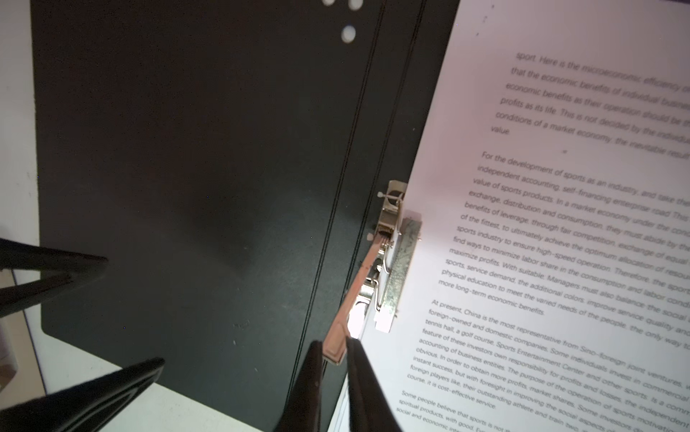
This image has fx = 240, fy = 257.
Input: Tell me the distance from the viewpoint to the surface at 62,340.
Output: 222 mm
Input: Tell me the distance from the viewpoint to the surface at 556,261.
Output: 133 mm
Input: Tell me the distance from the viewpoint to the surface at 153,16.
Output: 150 mm
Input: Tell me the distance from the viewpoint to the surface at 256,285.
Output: 171 mm
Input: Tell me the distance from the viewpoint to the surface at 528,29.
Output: 117 mm
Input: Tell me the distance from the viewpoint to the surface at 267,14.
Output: 138 mm
